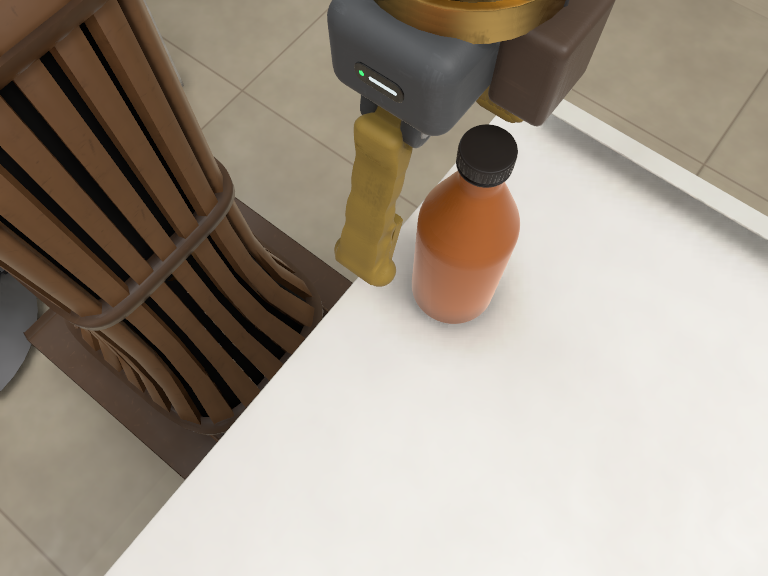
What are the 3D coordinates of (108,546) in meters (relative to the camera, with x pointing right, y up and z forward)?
(-0.509, -0.478, 1.135)

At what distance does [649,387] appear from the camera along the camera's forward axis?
48.3 cm

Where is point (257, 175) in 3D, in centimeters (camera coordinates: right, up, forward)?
(-29.4, 26.2, 142.8)

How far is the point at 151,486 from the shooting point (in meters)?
1.174

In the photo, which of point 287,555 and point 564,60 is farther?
point 287,555

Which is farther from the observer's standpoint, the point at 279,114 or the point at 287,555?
the point at 279,114

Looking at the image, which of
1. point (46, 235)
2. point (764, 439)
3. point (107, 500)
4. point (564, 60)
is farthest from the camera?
point (107, 500)

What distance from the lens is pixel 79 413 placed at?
1226mm

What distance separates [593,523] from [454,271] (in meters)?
0.215

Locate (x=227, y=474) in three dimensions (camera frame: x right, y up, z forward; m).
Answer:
(-0.117, -0.140, 0.460)

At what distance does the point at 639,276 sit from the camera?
518 millimetres

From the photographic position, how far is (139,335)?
0.832 meters

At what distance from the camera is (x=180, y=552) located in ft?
1.445

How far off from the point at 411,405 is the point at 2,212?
360 millimetres

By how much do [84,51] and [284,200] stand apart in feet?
3.095

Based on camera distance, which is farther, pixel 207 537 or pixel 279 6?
pixel 279 6

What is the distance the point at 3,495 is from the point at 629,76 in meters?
1.661

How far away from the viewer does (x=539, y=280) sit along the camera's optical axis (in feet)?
1.695

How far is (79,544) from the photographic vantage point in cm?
113.7

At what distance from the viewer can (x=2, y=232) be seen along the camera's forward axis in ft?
1.685

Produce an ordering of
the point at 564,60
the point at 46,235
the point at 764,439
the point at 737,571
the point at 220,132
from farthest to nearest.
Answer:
the point at 220,132 > the point at 46,235 > the point at 764,439 > the point at 737,571 > the point at 564,60

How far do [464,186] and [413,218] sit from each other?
7.47 inches

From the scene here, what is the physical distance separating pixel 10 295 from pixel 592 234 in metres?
1.223
